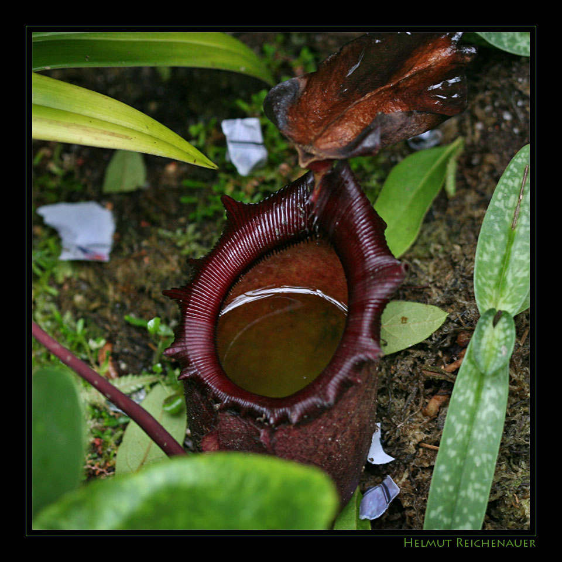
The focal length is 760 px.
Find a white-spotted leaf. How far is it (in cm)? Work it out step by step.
Position in the image: (468, 449)
Edges: (450, 528), (471, 340)
Span in pixels = sqrt((471 - 450)^2 + (528 - 340)^2) = 189 px
Actual span ≈ 6.6 cm
Distance = focal length * actual span / span in pixels = 760 * 6.6 / 189 = 26.5 cm
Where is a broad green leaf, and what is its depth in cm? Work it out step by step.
Position in the image: (202, 497)
Edges: (36, 518), (333, 490)
Span in pixels = sqrt((333 - 36)^2 + (518 - 490)^2) = 298 px
Actual span ≈ 8.0 cm
Distance = focal length * actual span / span in pixels = 760 * 8.0 / 298 = 20.4 cm
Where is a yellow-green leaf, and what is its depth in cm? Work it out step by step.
Position in the image: (102, 123)
Edges: (33, 99), (214, 165)
Span in pixels = sqrt((214 - 33)^2 + (165 - 99)^2) = 193 px
Actual span ≈ 7.3 cm
Distance = focal length * actual span / span in pixels = 760 * 7.3 / 193 = 28.7 cm
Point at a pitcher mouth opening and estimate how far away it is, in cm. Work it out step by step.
Position in the image: (269, 239)
Edges: (213, 401), (358, 185)
Span in pixels = sqrt((358 - 213)^2 + (401 - 185)^2) = 260 px
Actual span ≈ 9.3 cm
Distance = focal length * actual span / span in pixels = 760 * 9.3 / 260 = 27.2 cm
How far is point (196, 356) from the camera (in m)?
0.276
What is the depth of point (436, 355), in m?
0.316
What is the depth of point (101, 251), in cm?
37.6
